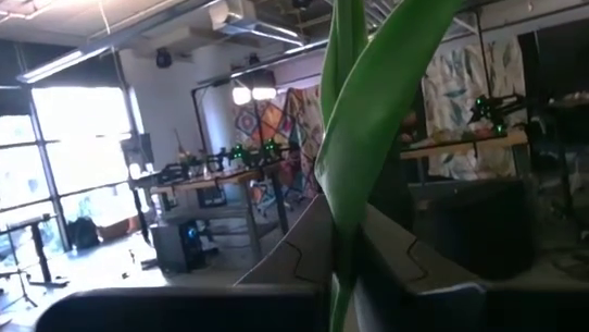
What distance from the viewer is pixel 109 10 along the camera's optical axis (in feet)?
13.37

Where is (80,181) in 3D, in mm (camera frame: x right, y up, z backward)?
(-2675, -186, -4519)

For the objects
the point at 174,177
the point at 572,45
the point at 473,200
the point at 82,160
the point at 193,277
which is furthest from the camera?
the point at 82,160

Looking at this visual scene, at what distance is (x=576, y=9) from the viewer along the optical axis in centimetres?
355.6

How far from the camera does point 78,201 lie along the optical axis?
14.741ft

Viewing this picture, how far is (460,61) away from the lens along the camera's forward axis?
4.31 meters

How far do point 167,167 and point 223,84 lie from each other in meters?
1.33

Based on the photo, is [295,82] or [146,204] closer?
[146,204]

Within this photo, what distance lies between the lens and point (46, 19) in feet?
13.12

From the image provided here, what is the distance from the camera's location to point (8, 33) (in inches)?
162.93

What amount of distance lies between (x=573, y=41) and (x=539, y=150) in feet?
2.75

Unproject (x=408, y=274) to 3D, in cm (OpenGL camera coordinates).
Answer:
(2.0, -1.9, -6.0)

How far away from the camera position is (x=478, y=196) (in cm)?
208.6

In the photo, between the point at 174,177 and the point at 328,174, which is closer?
the point at 328,174

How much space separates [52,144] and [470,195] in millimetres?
4598

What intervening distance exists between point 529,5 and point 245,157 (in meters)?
3.59

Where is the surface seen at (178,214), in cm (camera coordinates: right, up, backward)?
(-121.7, -51.2, -378.9)

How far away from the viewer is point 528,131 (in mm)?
2562

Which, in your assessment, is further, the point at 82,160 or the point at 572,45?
the point at 82,160

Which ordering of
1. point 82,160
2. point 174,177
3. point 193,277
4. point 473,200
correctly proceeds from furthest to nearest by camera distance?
1. point 82,160
2. point 174,177
3. point 193,277
4. point 473,200

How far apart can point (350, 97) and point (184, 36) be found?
521.4 centimetres

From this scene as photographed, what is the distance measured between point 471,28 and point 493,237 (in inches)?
113.66

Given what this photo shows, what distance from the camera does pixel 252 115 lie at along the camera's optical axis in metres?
4.61
